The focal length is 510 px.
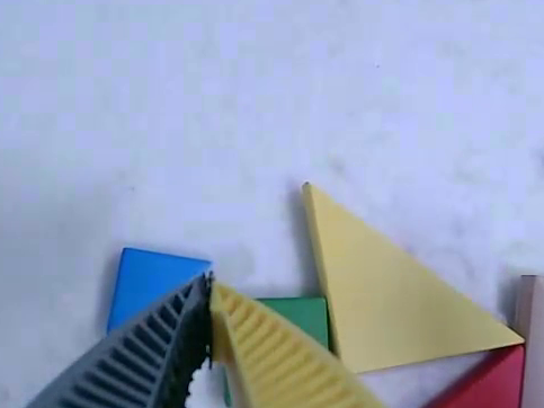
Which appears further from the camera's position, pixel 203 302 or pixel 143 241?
pixel 143 241

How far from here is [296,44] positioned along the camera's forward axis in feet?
0.672

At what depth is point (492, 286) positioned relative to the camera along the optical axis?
200mm

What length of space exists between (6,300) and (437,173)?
0.545 feet

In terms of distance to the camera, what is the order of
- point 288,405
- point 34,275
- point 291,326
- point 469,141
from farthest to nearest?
point 469,141 → point 34,275 → point 291,326 → point 288,405

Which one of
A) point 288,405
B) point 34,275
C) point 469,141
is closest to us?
point 288,405

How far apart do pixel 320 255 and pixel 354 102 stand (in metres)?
0.064

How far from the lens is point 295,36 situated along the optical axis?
0.205m

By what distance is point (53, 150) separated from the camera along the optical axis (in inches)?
7.14

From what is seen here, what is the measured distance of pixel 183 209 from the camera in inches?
7.30

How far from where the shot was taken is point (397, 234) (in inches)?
7.77

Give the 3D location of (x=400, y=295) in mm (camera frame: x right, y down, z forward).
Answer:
(46, 33, 186)

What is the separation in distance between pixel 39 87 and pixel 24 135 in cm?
1.9

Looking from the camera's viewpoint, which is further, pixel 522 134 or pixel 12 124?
pixel 522 134

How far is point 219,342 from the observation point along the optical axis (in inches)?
4.57

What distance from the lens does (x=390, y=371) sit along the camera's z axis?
0.616 feet

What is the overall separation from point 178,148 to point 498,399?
146mm

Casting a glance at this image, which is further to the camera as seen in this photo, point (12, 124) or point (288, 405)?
point (12, 124)

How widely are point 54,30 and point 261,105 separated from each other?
84 millimetres

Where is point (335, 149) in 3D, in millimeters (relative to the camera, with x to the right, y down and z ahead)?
(24, -21, 199)

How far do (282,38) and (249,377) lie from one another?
14.6 cm

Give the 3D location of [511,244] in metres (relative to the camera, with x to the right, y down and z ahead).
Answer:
(0.092, 0.015, 0.204)

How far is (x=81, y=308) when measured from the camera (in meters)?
0.173
